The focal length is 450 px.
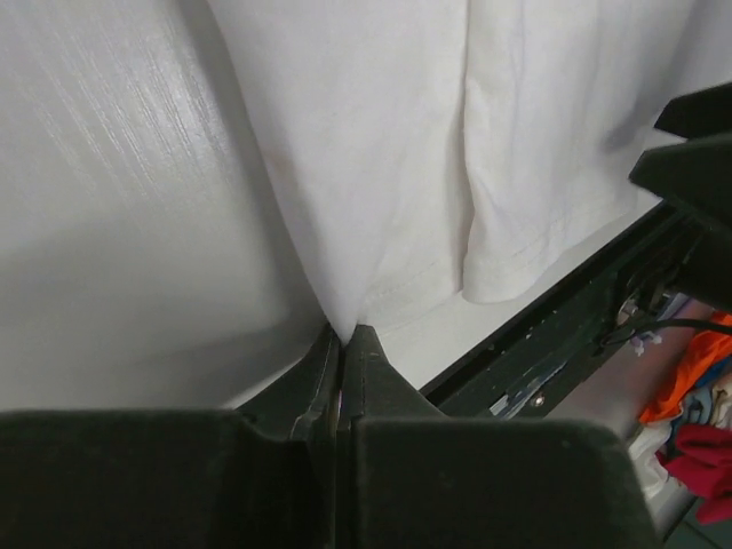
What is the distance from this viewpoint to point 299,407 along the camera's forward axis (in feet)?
0.263

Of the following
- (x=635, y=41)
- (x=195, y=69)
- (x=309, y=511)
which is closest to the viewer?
(x=309, y=511)

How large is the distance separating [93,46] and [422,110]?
0.077m

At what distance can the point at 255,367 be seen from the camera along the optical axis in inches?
5.28

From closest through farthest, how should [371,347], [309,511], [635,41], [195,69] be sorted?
[309,511], [195,69], [371,347], [635,41]

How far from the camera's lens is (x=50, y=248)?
0.280 feet

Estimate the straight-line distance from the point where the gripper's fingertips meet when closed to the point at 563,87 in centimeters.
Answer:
11.1

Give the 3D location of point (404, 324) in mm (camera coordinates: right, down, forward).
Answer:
(13, 17, 170)

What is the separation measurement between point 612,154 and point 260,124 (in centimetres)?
17.0

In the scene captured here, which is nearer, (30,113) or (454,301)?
(30,113)

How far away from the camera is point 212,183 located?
99mm

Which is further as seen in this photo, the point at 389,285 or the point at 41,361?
the point at 389,285

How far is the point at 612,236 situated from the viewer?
0.868 feet

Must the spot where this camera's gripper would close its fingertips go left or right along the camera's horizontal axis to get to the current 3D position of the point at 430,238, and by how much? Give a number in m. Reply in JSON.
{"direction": "right", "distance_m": 0.027}

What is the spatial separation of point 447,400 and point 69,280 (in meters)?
0.190

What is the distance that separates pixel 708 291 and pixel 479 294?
0.278 meters

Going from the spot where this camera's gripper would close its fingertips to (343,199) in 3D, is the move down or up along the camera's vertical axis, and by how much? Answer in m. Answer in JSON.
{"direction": "up", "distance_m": 0.039}

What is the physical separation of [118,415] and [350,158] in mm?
88

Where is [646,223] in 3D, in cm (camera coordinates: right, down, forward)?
(18.7, -3.8, 29.9)

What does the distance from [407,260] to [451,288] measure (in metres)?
0.031

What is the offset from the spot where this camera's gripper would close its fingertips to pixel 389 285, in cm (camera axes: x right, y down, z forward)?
(1.3, -1.7, 0.2)

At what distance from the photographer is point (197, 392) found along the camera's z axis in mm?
125

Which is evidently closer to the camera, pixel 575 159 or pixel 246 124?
pixel 246 124

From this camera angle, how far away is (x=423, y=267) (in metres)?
0.157

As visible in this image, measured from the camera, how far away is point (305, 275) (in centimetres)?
12.9

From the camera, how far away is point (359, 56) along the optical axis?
99 mm

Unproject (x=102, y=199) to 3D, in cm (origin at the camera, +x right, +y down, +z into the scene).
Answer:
(-5.2, -1.6, 8.7)
